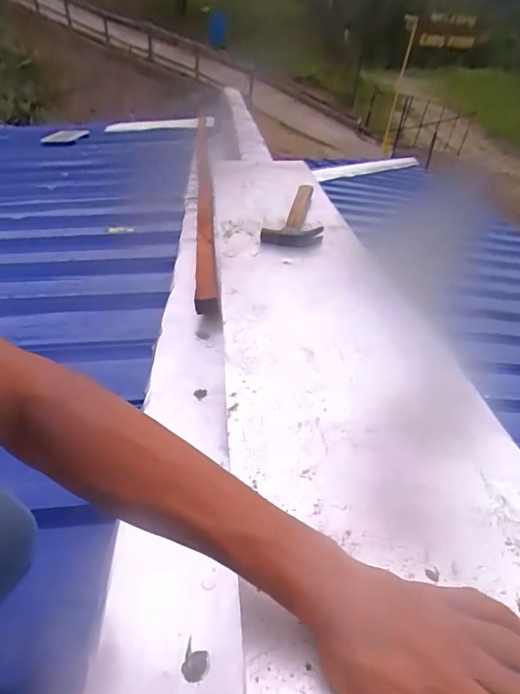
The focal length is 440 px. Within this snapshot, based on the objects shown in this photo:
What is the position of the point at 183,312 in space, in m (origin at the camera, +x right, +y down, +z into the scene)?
(-0.207, -0.094, 1.204)

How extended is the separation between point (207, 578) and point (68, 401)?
18.28 inches

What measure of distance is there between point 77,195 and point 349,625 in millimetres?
2518

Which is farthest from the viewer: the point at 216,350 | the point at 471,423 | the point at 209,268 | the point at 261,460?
the point at 209,268

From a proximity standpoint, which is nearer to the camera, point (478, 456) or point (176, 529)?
point (176, 529)

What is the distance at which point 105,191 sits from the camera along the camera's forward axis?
2329 mm

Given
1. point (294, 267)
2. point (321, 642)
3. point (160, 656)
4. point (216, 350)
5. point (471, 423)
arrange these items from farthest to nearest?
point (216, 350), point (294, 267), point (160, 656), point (471, 423), point (321, 642)

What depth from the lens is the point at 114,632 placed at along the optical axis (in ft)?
1.967

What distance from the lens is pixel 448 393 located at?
1.688 feet

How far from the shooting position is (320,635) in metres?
0.270

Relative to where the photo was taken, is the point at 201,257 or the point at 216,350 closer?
the point at 216,350

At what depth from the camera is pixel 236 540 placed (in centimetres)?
28.1

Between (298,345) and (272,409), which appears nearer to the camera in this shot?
(272,409)

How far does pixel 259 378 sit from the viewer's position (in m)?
0.535

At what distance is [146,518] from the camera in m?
0.296

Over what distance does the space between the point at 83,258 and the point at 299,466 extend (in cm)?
142.7

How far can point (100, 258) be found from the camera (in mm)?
1598

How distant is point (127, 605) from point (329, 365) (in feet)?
1.456

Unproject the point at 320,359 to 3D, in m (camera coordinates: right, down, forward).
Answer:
(0.079, 0.016, 0.573)

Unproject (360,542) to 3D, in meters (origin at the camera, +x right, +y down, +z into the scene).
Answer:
(0.083, 0.162, 0.367)

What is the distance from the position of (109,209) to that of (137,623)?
1903mm

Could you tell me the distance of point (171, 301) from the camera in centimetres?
126.2

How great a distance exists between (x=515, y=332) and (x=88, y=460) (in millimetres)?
2701
